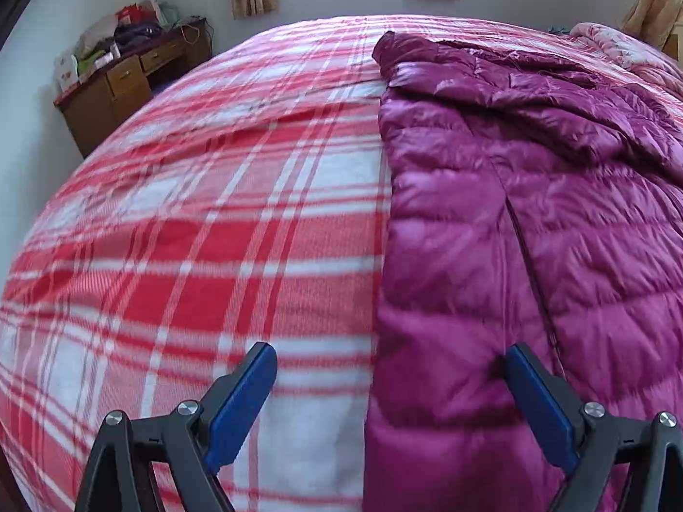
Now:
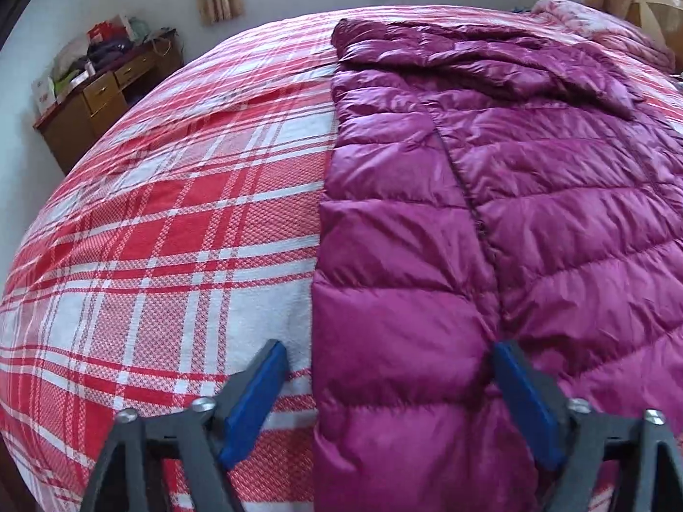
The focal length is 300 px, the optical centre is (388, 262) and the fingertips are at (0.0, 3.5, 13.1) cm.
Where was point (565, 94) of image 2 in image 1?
[633, 158]
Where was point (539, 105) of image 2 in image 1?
[609, 173]
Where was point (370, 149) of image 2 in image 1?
[439, 231]
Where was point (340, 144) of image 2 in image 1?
[399, 213]
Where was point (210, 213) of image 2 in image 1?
[231, 281]
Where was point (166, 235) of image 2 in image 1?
[178, 300]
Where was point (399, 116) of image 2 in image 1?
[465, 176]
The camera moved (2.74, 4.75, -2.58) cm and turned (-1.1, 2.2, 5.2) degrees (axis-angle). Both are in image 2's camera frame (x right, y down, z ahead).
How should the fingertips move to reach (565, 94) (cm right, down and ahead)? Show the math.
In image 1: (633, 158)
Lens distortion: too large to triangulate
Depth by eye ≈ 21.1 cm
Right of the camera ≈ 16.6 cm
Down from the camera ≈ -15.7 cm
From the fingertips = (right, down, depth) − fingertips = (16.6, -15.7, 21.1) − (0.0, 3.5, 13.1) = (16.6, -19.2, 8.0) cm
Would the fingertips close on that exact spot? no
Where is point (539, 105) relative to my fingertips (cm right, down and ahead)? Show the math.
In image 1: (609, 173)
Lens distortion: too large to triangulate
Depth by eye ≈ 19.9 cm
Right of the camera ≈ 12.4 cm
Down from the camera ≈ -12.9 cm
From the fingertips = (right, down, depth) − fingertips = (12.4, -12.9, 19.9) − (0.0, 3.5, 13.1) = (12.4, -16.4, 6.8) cm
Would the fingertips close on that exact spot? no
